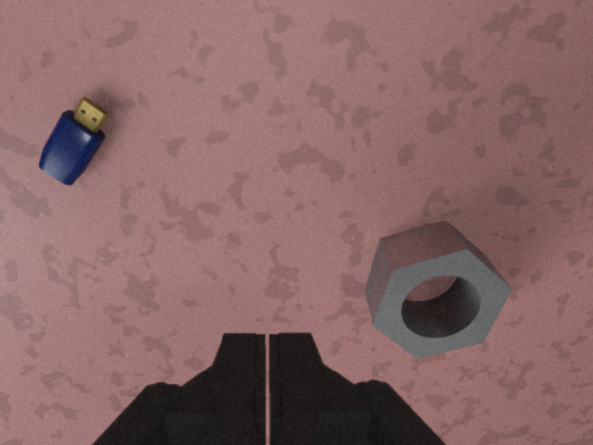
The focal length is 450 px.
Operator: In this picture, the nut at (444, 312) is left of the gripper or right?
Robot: Right for the nut at (444, 312).
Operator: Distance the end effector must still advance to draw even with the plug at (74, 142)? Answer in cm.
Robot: 4.4 centimetres from the fingertips.
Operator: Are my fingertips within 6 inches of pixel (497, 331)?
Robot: yes
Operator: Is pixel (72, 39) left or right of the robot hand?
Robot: For pixel (72, 39), it's left.
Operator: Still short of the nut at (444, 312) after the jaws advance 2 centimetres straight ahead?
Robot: yes
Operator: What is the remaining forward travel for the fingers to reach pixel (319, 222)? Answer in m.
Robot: Estimated 0.048 metres.
